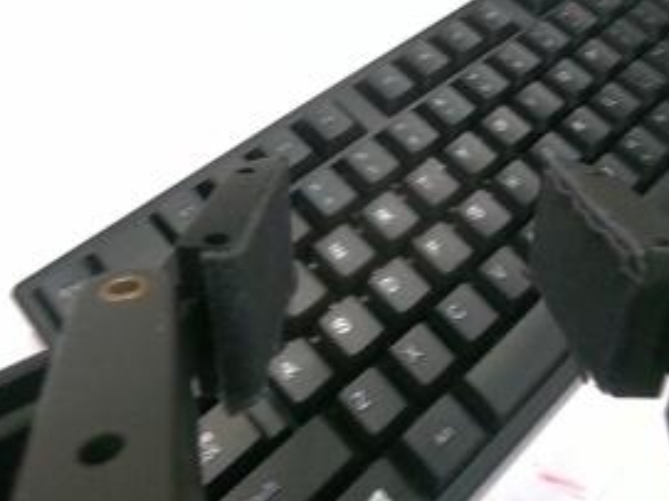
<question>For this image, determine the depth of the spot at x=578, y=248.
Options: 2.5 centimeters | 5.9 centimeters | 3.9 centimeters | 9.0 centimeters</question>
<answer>9.0 centimeters</answer>
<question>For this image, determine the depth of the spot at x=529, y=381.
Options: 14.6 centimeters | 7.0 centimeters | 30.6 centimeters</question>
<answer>14.6 centimeters</answer>
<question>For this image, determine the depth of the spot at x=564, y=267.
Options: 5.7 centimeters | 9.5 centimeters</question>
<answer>9.5 centimeters</answer>
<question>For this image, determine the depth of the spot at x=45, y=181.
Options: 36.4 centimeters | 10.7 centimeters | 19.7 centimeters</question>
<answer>19.7 centimeters</answer>
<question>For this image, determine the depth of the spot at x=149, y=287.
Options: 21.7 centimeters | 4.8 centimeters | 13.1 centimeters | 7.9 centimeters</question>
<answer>7.9 centimeters</answer>
